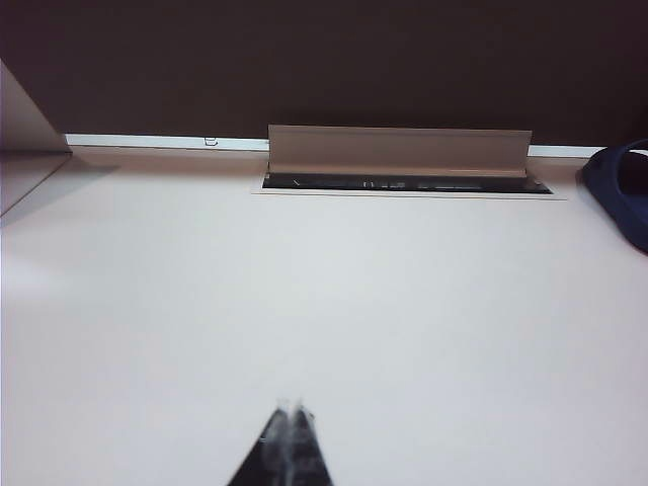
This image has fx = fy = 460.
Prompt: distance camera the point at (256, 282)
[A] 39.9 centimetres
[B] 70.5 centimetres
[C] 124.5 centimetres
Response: [A]

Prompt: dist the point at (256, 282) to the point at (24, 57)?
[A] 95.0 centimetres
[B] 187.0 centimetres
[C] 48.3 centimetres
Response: [C]

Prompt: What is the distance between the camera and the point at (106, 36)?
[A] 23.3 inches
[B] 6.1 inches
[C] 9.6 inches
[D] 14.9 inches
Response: [A]

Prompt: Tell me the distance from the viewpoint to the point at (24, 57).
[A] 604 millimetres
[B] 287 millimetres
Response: [A]

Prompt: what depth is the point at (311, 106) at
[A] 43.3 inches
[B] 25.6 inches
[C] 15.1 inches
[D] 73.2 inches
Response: [B]

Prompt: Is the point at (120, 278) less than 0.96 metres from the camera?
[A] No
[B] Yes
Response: [B]

